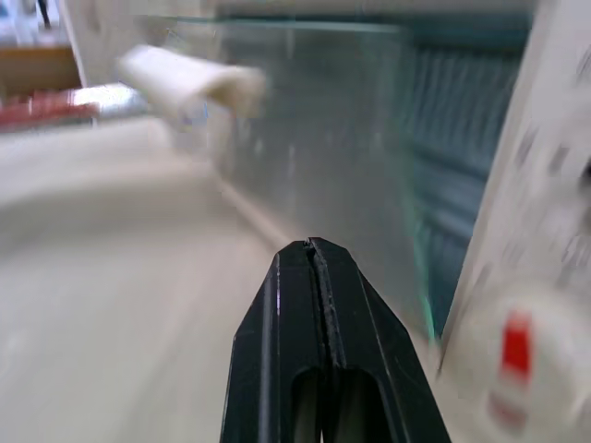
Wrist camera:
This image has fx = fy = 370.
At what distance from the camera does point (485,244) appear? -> Approximately 5.2 in.
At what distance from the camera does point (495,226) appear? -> Approximately 5.0 in.
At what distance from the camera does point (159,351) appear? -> Approximately 8.6 in.
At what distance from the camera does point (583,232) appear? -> Approximately 4.1 in.
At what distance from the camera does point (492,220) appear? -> Approximately 5.1 in.
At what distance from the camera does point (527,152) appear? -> Approximately 4.4 in.
